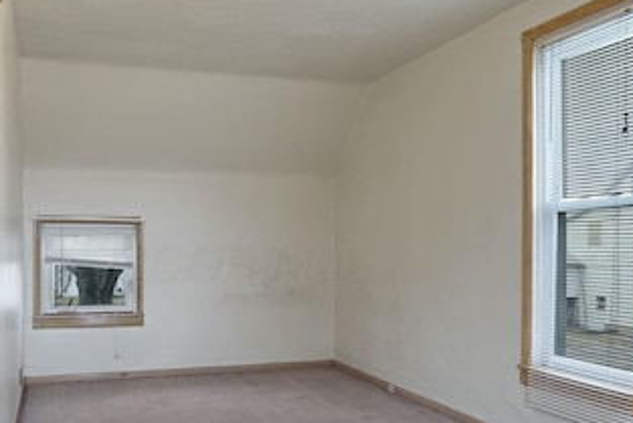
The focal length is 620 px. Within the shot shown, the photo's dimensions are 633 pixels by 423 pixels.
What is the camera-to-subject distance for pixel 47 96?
463 centimetres

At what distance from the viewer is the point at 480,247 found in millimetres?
4039

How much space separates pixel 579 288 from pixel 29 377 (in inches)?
164

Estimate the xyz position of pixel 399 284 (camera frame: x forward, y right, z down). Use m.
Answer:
(4.91, 0.62, 0.58)

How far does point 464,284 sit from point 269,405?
1.62 m

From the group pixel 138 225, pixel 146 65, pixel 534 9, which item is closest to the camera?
pixel 534 9

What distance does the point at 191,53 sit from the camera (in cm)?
441

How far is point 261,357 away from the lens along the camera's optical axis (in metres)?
5.82

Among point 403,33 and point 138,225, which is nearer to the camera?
point 403,33

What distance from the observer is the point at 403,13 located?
3853 mm

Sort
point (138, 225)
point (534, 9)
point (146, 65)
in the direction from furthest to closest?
point (138, 225)
point (146, 65)
point (534, 9)

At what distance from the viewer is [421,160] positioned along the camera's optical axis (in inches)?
185

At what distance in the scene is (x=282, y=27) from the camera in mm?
3989

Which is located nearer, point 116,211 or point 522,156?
point 522,156

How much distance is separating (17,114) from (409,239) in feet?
9.53

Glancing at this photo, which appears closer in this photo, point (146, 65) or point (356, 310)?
point (146, 65)

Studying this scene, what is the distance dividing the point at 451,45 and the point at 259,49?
1286 millimetres

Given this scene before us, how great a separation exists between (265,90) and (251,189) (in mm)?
1098

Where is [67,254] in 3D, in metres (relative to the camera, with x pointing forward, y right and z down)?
(5.23, -2.19, 0.37)

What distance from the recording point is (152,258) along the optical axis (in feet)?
17.9

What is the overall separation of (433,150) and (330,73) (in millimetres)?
1091

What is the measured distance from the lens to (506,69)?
12.8 feet

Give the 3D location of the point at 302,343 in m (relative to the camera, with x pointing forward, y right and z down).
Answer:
(5.99, -0.15, 1.29)
